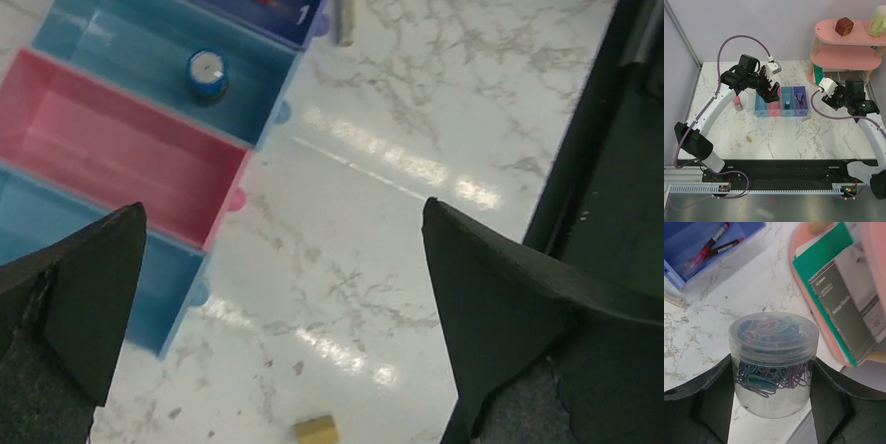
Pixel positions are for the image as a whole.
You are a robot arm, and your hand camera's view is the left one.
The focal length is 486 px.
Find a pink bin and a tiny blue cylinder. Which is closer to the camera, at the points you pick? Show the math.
Pink bin: at (109, 146), depth ≈ 38.3 cm
Tiny blue cylinder: at (206, 73), depth ≈ 33.1 cm
Comparison: 33.1 < 38.3
Answer: tiny blue cylinder
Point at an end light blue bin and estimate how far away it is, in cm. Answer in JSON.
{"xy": [9, 220], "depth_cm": 36.9}
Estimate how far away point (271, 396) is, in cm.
39.1
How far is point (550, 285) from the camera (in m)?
0.083
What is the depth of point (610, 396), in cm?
6.3
